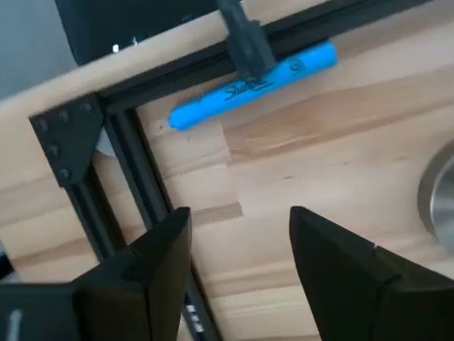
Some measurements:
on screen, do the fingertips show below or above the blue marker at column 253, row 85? below
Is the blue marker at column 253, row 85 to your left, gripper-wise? no
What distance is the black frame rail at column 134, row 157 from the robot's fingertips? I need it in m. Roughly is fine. 0.15 meters
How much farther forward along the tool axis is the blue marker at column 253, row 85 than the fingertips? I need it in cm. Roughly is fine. 12 centimeters
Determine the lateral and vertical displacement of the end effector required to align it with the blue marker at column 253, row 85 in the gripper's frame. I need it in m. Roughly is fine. right by 0.01 meters, then up by 0.04 meters
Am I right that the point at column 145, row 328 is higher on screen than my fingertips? no
